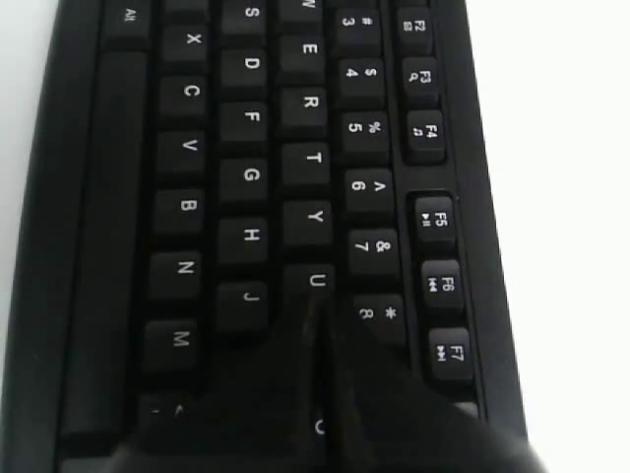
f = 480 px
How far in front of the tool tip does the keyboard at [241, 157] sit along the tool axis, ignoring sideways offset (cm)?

About 5 centimeters

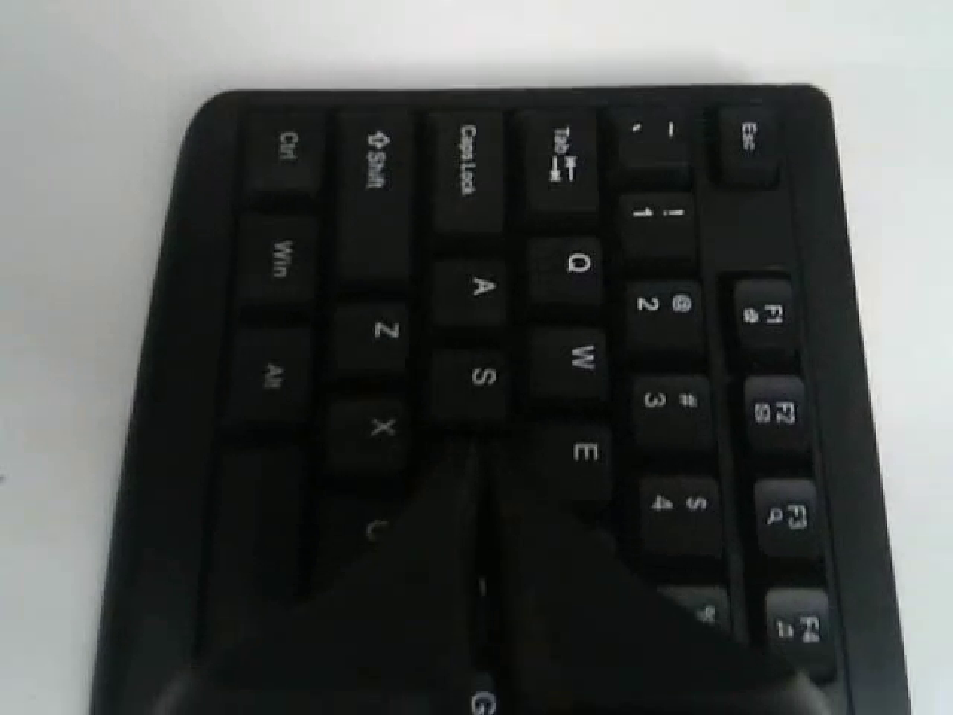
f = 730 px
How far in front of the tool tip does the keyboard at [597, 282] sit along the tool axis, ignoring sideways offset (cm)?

About 4 centimeters

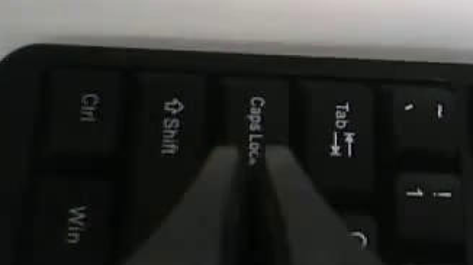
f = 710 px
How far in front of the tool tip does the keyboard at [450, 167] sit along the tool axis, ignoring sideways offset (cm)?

About 4 centimeters

